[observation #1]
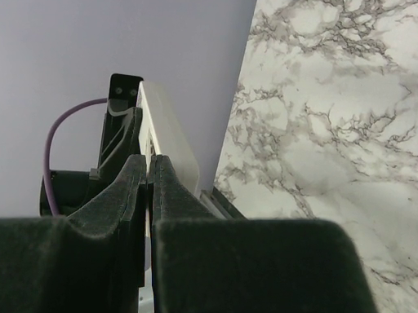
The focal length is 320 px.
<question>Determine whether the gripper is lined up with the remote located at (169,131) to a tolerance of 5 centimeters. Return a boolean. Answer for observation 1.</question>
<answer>True</answer>
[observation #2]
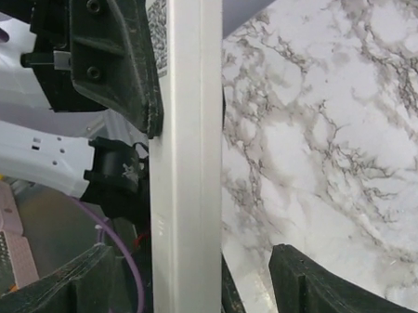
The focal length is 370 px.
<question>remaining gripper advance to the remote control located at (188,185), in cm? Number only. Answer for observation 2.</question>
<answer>0.6</answer>
